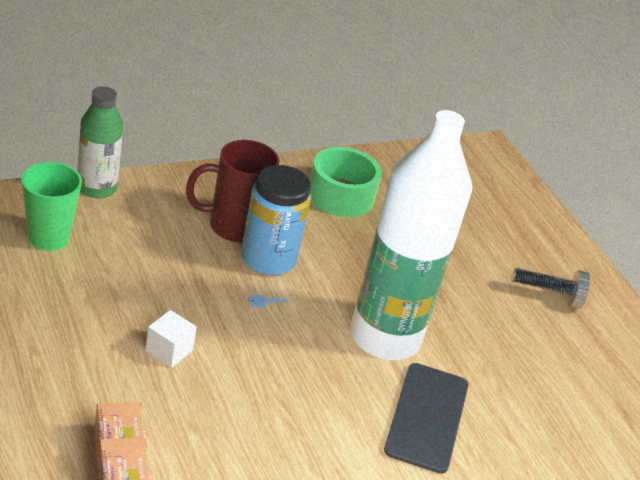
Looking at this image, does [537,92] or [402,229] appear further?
[537,92]

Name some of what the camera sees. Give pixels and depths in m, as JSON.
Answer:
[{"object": "phone", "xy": [427, 418], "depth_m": 1.333}, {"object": "bolt", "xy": [557, 284], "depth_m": 1.522}]

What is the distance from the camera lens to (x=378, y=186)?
1666mm

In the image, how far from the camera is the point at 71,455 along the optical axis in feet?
3.99

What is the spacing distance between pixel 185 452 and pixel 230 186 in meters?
0.36

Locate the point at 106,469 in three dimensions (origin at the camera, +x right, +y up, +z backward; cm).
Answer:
(-20.6, -22.1, -116.2)

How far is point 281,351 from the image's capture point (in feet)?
4.54

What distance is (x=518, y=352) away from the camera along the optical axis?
145.5cm

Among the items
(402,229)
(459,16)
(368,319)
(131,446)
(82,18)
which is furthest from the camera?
(459,16)

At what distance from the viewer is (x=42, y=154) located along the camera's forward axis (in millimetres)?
2799

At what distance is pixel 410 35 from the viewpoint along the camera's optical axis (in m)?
3.55

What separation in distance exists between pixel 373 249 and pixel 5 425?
43.6 cm

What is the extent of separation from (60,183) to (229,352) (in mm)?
295

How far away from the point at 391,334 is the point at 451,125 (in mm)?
273

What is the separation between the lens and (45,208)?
1392mm

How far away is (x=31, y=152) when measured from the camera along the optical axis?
2.80 m

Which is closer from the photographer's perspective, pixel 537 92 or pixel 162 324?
pixel 162 324

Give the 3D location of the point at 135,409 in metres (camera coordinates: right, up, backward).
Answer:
(-0.188, -0.172, -1.227)
